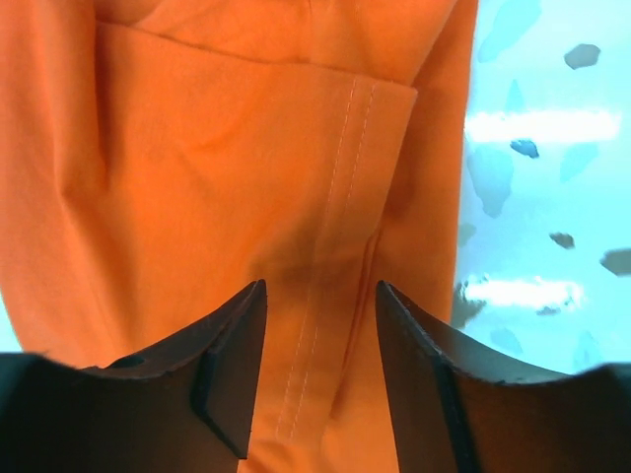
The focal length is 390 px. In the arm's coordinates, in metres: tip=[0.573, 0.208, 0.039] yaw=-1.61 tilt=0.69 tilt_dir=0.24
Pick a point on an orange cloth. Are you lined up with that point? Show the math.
Orange cloth: at (198, 148)
Where the gripper would land if it went straight down: (321, 287)
Error right in the picture ≈ -0.051 m
Error up in the picture ≈ 0.053 m
Picture right, in the arm's axes = (cos(yaw), sin(yaw)) = (cos(-1.61), sin(-1.61)) = (-0.039, -0.999)
Picture up, in the arm's axes = (-sin(yaw), cos(yaw)) = (0.999, -0.039)
Move = error right * picture right + error up * picture up = -0.051 * (-0.039, -0.999) + 0.053 * (0.999, -0.039) = (0.055, 0.049) m
Goal = tip + move = (0.573, 0.208) + (0.055, 0.049) = (0.628, 0.257) m
Length of the move = sqrt(0.055^2 + 0.049^2) = 0.074 m
Lined up (within 0.02 m)? 0.074 >= 0.02, so no
